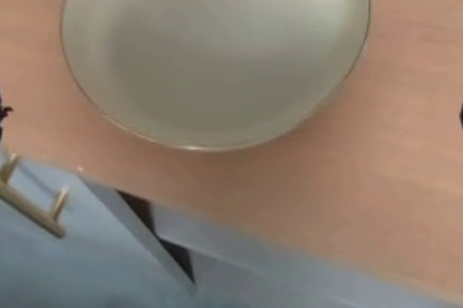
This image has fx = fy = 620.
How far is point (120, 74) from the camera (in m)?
0.315
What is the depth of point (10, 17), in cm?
34.1
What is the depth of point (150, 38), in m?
0.324
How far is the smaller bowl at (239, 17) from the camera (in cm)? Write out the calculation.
Actual size ≈ 15.5 cm
Edge pixels: (63, 17), (369, 17)
Apparent size = 369 - 63 = 306 px
Distance from the camera = focal length · actual size / apparent size = 620 · 15.5 / 306 = 31.4 cm
